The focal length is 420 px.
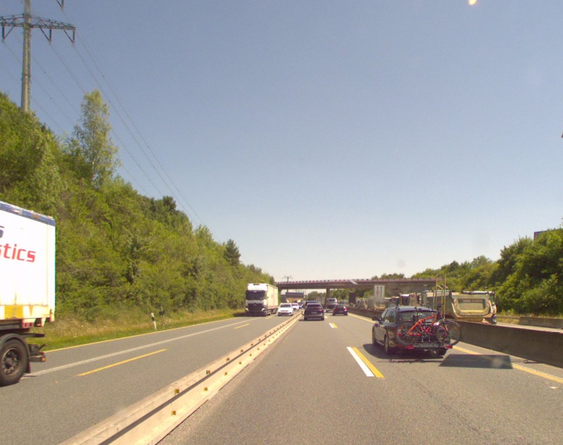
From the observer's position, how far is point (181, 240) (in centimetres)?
5799

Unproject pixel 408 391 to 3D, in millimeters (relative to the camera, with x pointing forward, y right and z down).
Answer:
(6639, 2180, 2823)

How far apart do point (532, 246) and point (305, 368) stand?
6495 cm

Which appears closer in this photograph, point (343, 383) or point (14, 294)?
point (343, 383)

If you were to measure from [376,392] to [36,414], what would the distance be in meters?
5.15

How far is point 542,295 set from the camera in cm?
4788

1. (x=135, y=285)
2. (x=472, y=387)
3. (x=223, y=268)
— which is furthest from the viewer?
(x=223, y=268)

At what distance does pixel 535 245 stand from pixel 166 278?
54.1 metres

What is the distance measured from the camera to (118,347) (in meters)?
15.1

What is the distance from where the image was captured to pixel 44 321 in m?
9.22

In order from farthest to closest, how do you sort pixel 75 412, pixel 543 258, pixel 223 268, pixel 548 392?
pixel 223 268
pixel 543 258
pixel 548 392
pixel 75 412

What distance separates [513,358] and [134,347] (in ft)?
40.7

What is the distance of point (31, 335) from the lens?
8.91m

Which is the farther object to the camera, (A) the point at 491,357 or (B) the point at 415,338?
(A) the point at 491,357

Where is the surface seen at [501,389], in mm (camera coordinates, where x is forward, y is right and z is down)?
(6572, 3799, 2812)

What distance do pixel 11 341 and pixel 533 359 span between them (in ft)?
40.4

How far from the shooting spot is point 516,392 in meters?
6.40

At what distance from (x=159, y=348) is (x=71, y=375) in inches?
229

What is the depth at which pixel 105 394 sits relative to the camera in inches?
274

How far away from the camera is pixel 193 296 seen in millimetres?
43670

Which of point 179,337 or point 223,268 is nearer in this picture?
point 179,337

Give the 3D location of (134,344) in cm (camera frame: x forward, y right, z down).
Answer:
(1620, -570, 470)

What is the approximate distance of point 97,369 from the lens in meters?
10.0
